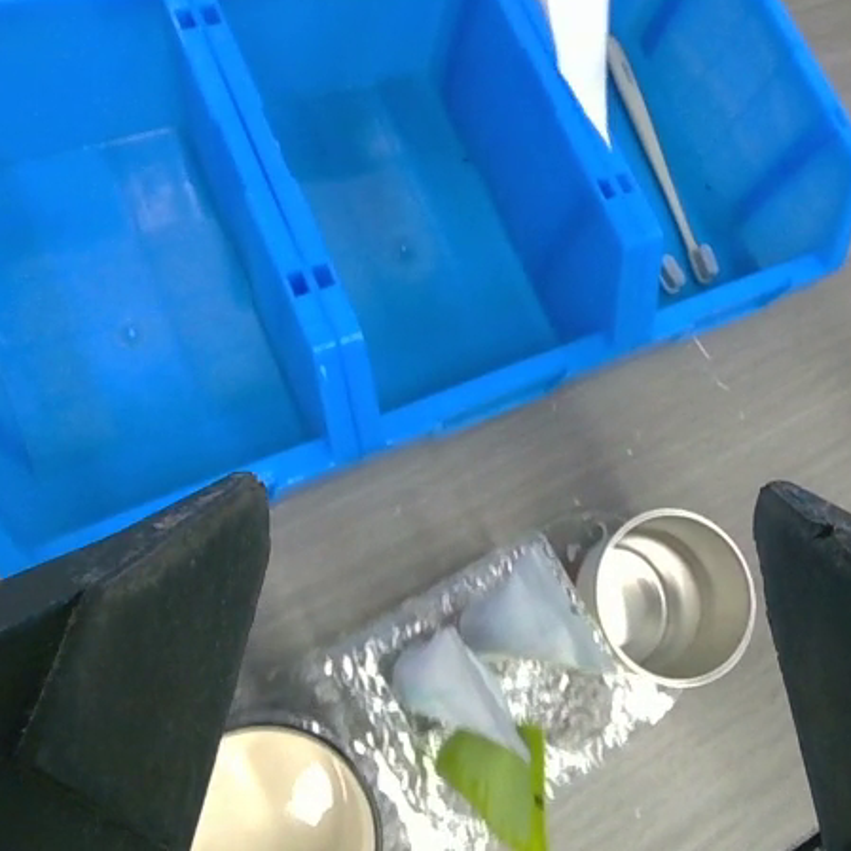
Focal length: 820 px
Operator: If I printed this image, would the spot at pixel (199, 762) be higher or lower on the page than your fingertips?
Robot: lower
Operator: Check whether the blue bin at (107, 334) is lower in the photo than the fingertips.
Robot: no
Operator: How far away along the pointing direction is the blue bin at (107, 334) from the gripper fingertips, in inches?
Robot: 8.4
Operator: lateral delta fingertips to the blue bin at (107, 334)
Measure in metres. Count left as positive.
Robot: 0.211
